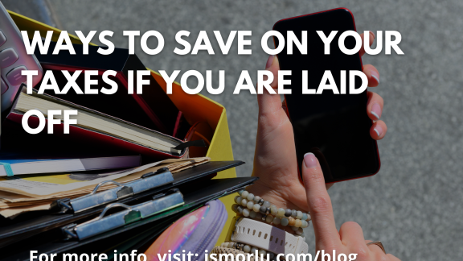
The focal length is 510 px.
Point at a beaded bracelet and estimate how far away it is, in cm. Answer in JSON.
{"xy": [269, 212], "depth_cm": 41.8}
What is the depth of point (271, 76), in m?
0.449
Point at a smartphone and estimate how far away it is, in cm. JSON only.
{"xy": [328, 108], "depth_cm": 43.8}
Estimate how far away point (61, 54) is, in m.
0.402
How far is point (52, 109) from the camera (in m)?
0.344
